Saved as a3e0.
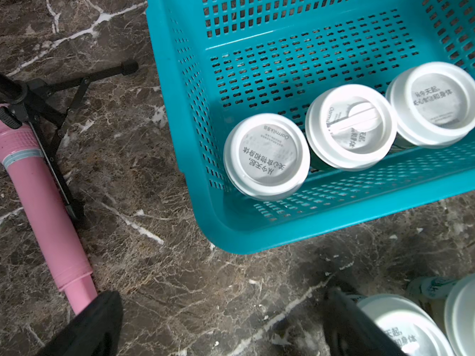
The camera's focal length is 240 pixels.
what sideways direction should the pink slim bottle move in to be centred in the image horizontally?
right

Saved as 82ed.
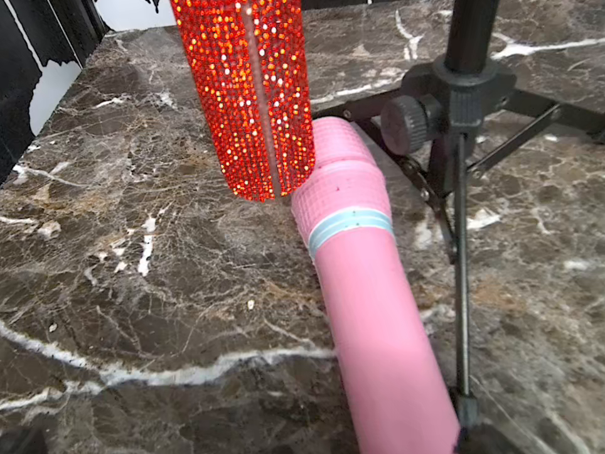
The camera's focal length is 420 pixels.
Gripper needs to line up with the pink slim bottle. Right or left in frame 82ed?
right

